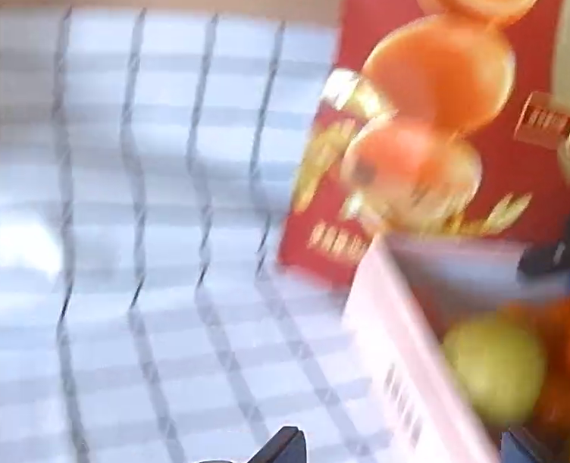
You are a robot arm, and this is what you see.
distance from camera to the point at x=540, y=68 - 31 cm.
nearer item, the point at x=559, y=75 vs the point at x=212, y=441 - The point at x=212, y=441.
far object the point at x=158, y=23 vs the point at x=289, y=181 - The point at x=289, y=181.
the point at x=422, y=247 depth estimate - 34 cm.
